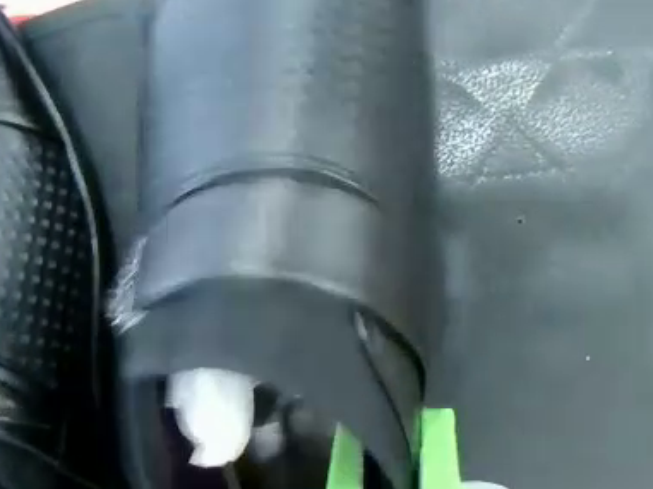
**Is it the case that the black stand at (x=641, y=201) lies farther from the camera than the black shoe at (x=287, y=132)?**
Yes.

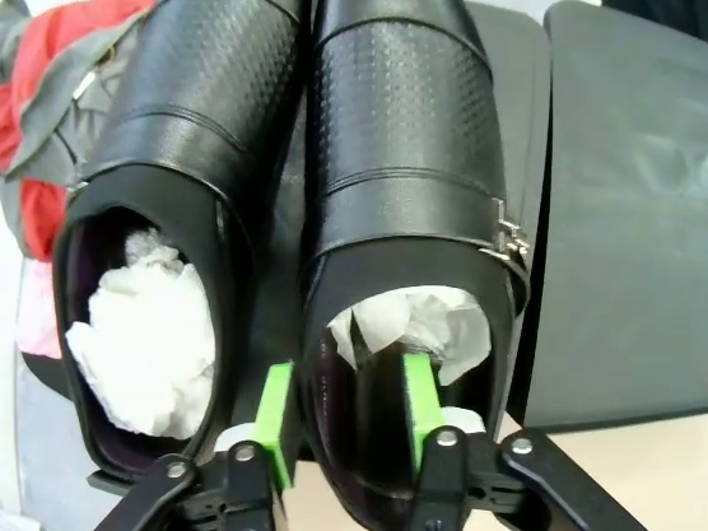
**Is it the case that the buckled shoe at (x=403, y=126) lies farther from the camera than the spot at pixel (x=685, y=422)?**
No.

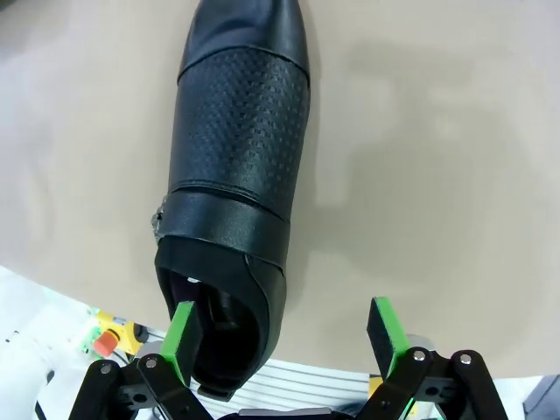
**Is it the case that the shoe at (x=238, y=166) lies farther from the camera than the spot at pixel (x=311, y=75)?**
No.

